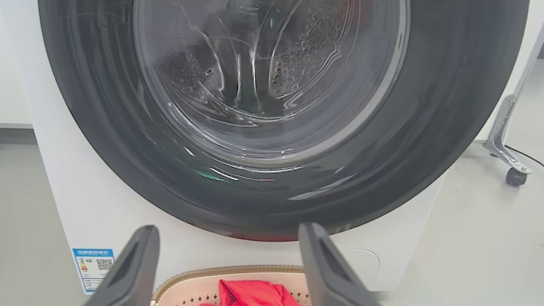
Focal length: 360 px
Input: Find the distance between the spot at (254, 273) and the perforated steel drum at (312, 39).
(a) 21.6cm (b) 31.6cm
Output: b
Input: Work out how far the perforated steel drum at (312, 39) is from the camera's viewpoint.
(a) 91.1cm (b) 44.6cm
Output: b
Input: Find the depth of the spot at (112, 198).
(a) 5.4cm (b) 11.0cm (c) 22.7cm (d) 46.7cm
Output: d
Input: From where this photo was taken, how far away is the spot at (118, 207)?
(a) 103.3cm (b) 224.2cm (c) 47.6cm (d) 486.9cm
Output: c
